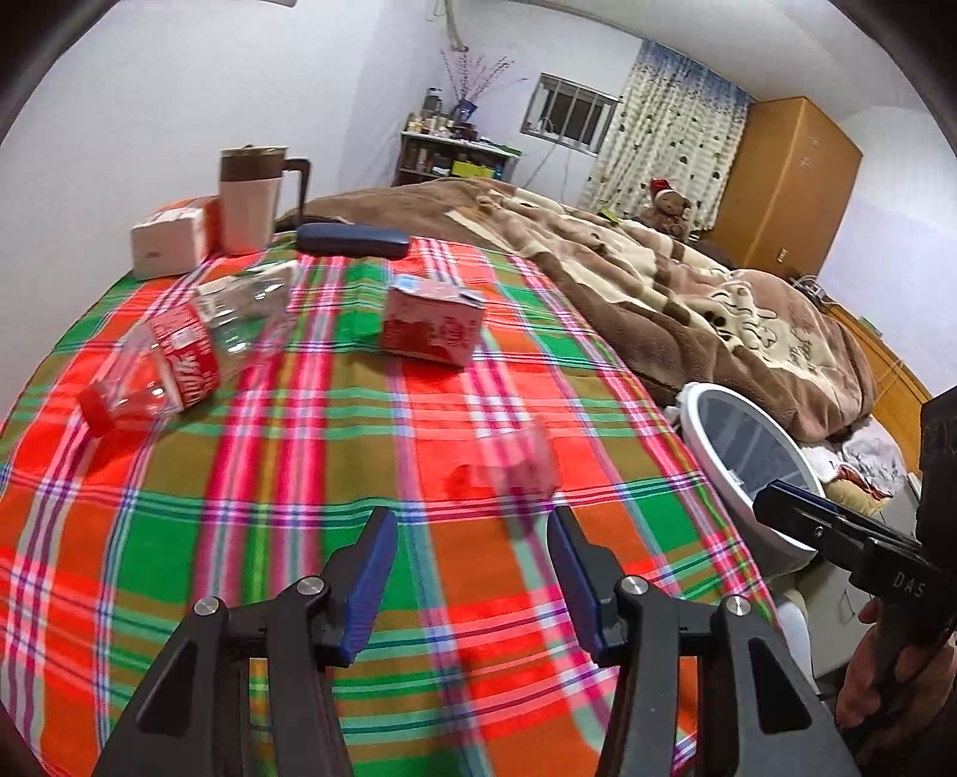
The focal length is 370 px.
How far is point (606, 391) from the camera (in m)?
0.309
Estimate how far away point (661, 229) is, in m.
2.054
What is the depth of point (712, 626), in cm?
6.1
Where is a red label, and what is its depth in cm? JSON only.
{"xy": [174, 353], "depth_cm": 14.5}
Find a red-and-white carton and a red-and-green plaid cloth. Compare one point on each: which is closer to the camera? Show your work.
Red-and-white carton: at (434, 323), depth ≈ 25.4 cm
Red-and-green plaid cloth: at (359, 479), depth ≈ 18.4 cm
Compare the depths: 18.4 < 25.4
Closer: red-and-green plaid cloth
